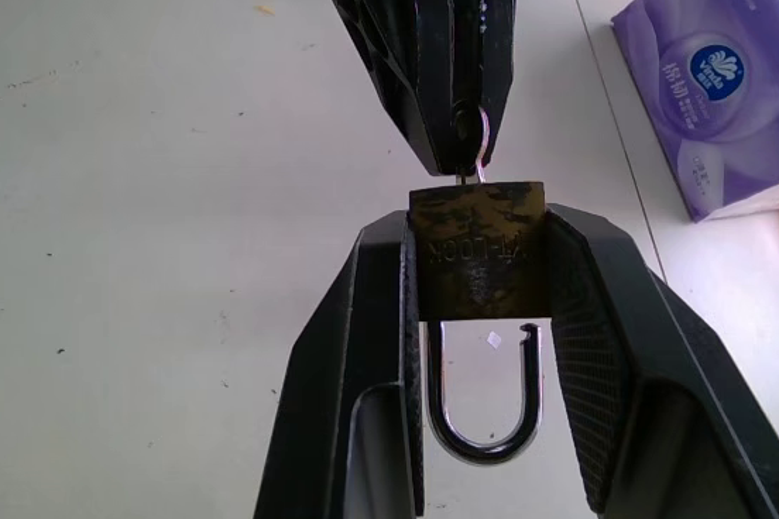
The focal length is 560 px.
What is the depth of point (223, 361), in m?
0.16
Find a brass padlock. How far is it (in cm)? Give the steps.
Pixel: (477, 233)
Opposite edges: (476, 185), (481, 317)
Size in the image = √((481 − 476)² + (317 − 185)²) = 132 px
Actual size ≈ 2.2 cm
Depth = focal length × actual size ÷ size in the image = 560 × 2.2 ÷ 132 = 9.3 cm
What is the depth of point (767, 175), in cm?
22.8
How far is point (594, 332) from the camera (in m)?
0.07
